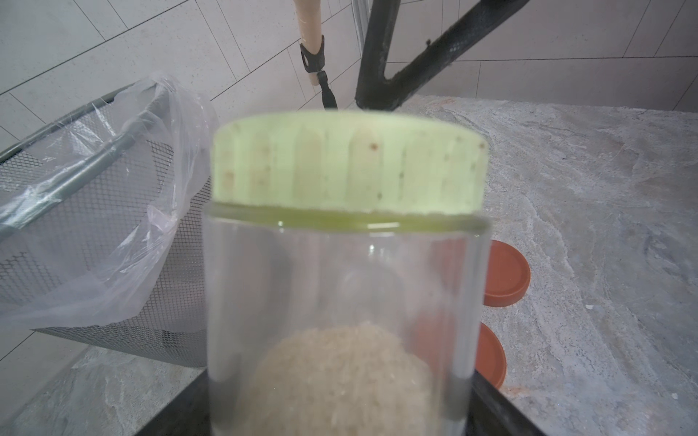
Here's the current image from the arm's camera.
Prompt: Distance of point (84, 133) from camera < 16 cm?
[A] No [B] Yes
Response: A

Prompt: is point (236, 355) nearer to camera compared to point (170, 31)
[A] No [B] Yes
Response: B

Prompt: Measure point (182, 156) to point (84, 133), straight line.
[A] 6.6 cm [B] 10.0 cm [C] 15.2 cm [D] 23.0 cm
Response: D

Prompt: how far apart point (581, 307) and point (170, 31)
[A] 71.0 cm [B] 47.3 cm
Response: A

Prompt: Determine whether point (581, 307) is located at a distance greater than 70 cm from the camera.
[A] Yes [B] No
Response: B

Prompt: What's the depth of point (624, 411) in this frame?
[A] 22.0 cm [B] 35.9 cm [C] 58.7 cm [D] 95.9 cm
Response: A

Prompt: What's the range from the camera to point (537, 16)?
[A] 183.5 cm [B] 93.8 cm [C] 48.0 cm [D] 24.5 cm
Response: C

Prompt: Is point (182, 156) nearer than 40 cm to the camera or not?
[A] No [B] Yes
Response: B

